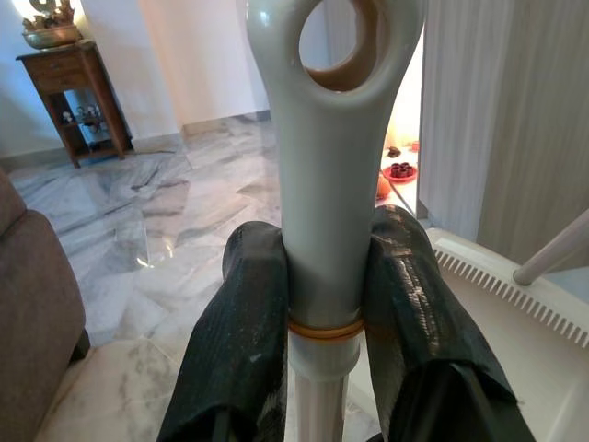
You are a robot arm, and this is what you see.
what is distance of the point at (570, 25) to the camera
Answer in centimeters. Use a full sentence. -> From where the picture was taken, the point at (570, 25) is about 76.6 cm away.
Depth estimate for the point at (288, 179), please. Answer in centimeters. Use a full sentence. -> In this image, the depth of the point at (288, 179) is roughly 7.6 cm.
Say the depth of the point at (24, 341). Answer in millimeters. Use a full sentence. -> The point at (24, 341) is at a depth of 797 mm.
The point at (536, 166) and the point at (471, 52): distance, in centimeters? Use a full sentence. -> The distance from the point at (536, 166) to the point at (471, 52) is 31.5 cm.
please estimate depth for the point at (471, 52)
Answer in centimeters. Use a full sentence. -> The point at (471, 52) appears at a camera distance of 88.6 cm.
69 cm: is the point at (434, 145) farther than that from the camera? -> yes
